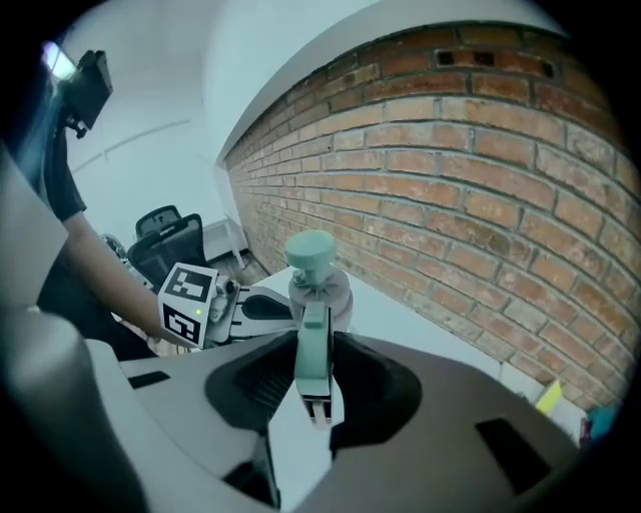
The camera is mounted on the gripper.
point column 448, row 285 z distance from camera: 30 cm.
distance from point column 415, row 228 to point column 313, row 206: 40 cm.
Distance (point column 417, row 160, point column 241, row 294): 43 cm.
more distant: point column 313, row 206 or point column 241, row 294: Point column 313, row 206.
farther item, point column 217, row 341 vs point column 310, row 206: Point column 310, row 206.
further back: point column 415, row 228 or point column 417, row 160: Point column 415, row 228.
